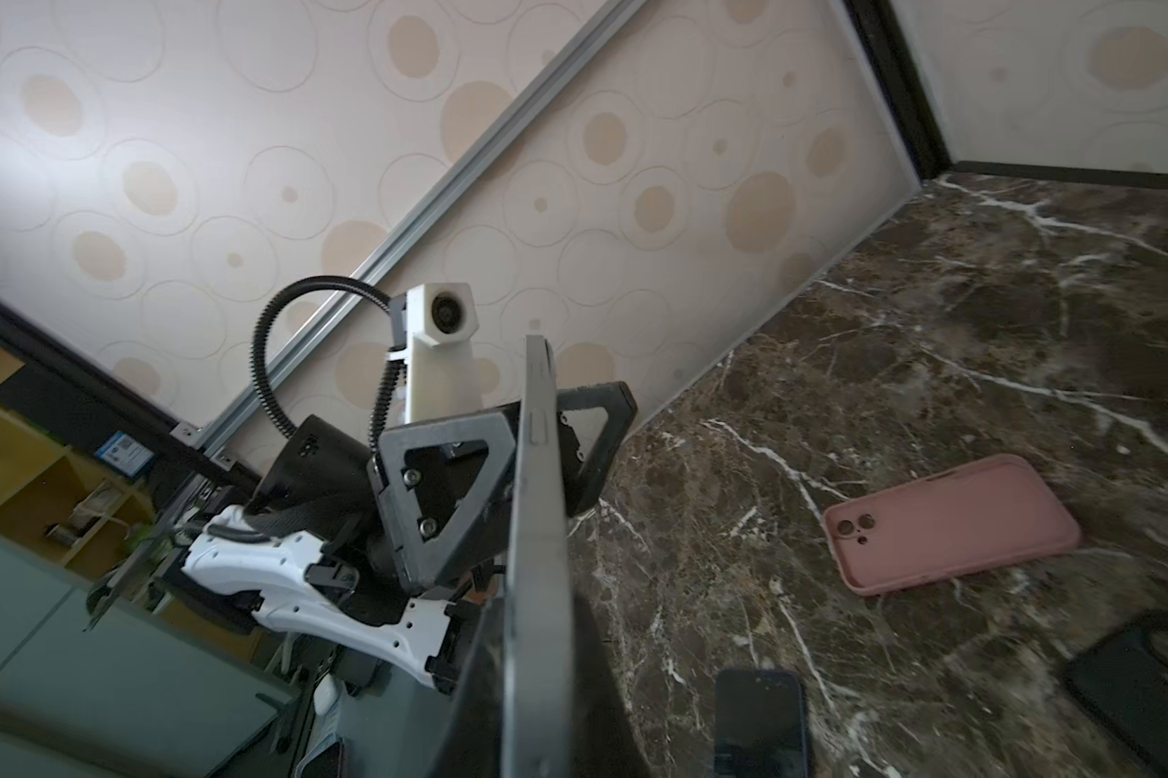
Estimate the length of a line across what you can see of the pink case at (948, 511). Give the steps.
True size ≈ 7.9 cm
Edges: (940, 474), (962, 574)
Apparent size = sqrt((962 - 940)^2 + (574 - 474)^2) = 102 px
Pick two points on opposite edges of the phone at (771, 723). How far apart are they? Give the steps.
True size ≈ 6.8 cm
Edges: (716, 723), (805, 723)
Apparent size = 805 - 716 = 89 px
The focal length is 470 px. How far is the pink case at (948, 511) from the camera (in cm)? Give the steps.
Depth = focal length * true size / apparent size = 470 * 7.9 / 102 = 36.4 cm
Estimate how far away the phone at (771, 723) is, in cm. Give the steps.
Depth = focal length * true size / apparent size = 470 * 6.8 / 89 = 35.9 cm
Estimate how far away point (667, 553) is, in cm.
53.4
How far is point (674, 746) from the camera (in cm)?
40.4
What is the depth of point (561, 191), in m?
0.62
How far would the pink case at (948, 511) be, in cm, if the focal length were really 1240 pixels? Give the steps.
Depth = focal length * true size / apparent size = 1240 * 7.9 / 102 = 96.0 cm
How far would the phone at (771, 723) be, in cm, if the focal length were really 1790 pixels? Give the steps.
Depth = focal length * true size / apparent size = 1790 * 6.8 / 89 = 136.8 cm
